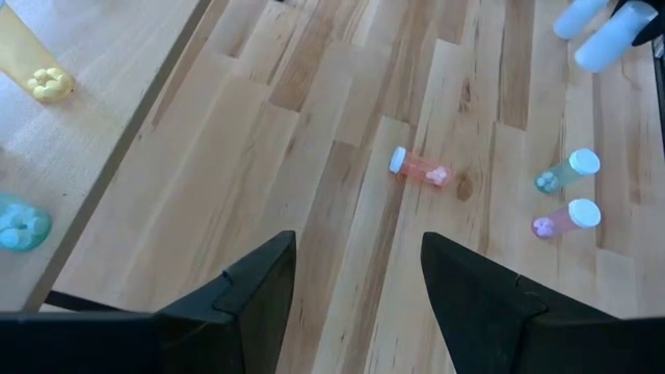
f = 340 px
**Question:** Scanning the image column by column from left to right, which do you reach first, the pink bottle located at (578, 216) or the yellow bottle located at (28, 63)?
**Answer:** the yellow bottle

**Question:** If a robot misplaced the yellow bottle located at (28, 63) onto the pink bottle located at (578, 216)'s location, which direction in the image fixes it, left or right?
**Answer:** left

**Question:** If you stood in front of the camera, facing it, which way, left or right, would you turn your head to look straight at the small bottle located at (580, 166)?
**Answer:** left

**Question:** If a cord tied at the lens exactly reached the yellow bottle located at (28, 63), would it be too short for the small bottle located at (580, 166)?
**Answer:** yes

**Question:** Suppose we store range-from-camera for the pink bottle located at (578, 216) and the yellow bottle located at (28, 63). Which gets the minimum of the two ranges, the yellow bottle located at (28, 63) or the pink bottle located at (578, 216)?
**Answer:** the yellow bottle

